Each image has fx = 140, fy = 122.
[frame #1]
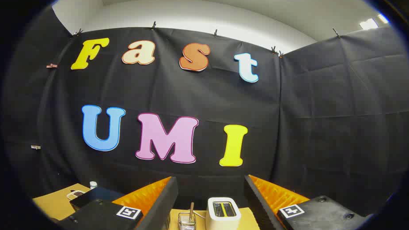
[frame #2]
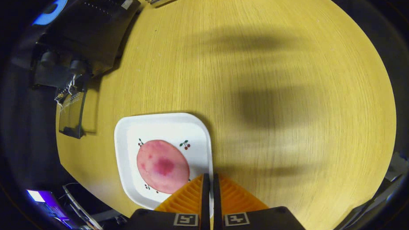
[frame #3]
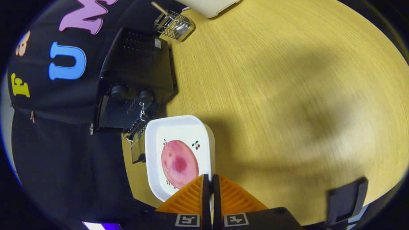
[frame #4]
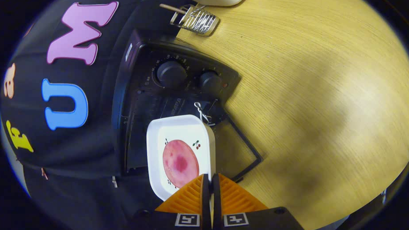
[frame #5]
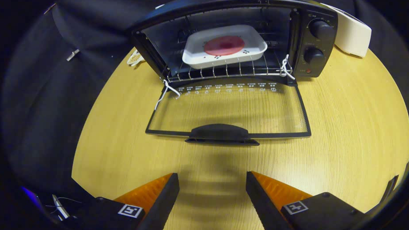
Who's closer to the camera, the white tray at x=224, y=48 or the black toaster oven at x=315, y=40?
black toaster oven
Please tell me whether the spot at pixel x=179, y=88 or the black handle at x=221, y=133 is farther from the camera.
spot at pixel x=179, y=88
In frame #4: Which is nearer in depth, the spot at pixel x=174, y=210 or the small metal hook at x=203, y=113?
spot at pixel x=174, y=210
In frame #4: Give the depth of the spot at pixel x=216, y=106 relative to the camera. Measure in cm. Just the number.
26.9
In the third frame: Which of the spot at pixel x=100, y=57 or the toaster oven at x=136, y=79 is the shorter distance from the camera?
toaster oven at x=136, y=79
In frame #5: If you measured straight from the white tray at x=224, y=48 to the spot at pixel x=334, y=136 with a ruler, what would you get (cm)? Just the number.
27.3
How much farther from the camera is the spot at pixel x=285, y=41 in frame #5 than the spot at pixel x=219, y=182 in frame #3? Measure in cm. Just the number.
7.4
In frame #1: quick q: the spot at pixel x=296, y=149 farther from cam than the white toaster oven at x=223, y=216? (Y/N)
Y.
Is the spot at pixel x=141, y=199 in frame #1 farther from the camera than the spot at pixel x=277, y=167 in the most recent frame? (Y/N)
N.
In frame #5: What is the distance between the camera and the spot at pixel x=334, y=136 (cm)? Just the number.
17.5
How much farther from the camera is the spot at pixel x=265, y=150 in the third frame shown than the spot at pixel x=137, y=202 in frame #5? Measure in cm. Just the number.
10.9
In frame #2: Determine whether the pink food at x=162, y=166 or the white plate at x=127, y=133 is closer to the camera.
pink food
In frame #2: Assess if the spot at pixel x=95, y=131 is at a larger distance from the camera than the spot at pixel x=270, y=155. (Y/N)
Y.
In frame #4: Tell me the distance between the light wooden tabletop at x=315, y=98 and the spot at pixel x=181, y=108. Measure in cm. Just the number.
21.7
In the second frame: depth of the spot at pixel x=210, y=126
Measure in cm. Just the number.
15.5
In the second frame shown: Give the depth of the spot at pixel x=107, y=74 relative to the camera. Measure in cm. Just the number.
24.1
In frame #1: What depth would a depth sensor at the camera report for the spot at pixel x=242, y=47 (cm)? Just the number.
98.0
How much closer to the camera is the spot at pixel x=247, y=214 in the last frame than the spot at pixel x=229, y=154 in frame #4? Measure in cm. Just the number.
12.3
